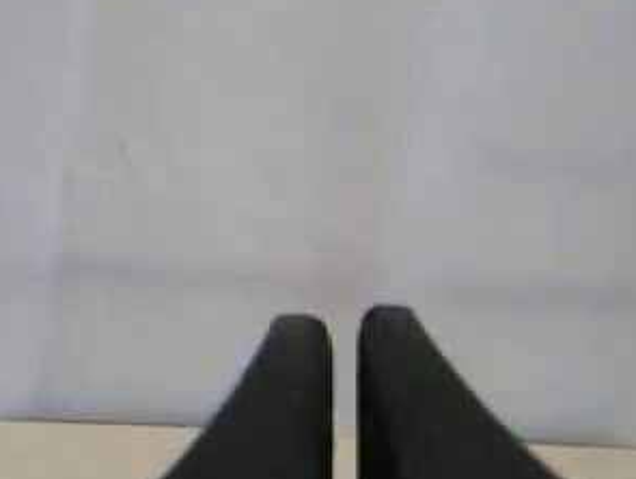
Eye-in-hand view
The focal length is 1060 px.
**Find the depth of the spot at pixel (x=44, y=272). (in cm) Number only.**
72.0

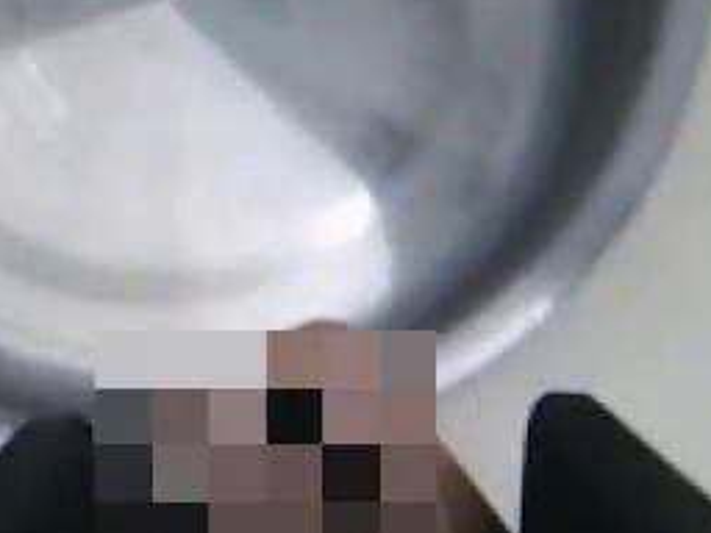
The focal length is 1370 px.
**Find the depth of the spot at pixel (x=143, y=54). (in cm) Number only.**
25.4

